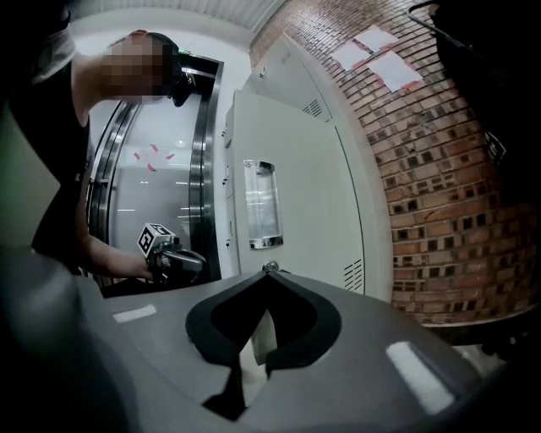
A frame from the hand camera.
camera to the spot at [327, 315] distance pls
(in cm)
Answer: 5.0
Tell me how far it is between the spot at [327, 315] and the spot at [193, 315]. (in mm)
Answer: 65
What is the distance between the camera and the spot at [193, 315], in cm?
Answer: 4.7
